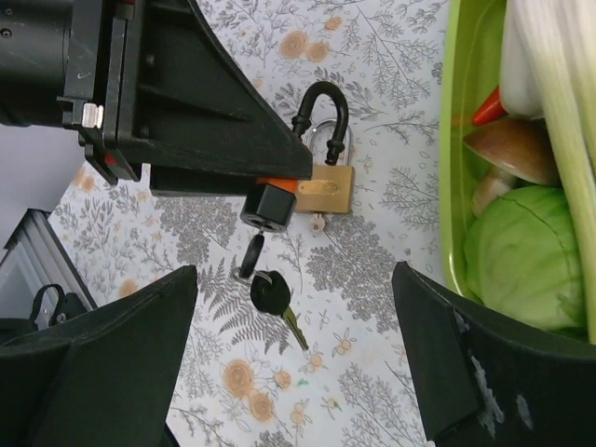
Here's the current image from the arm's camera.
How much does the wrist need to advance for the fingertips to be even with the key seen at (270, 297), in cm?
Roughly 1.6 cm ahead of the tips.
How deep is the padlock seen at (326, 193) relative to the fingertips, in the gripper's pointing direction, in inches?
About 7.6 in.
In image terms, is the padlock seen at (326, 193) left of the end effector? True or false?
False.
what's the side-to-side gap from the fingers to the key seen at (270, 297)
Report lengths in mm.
Just about 14 mm to the left.
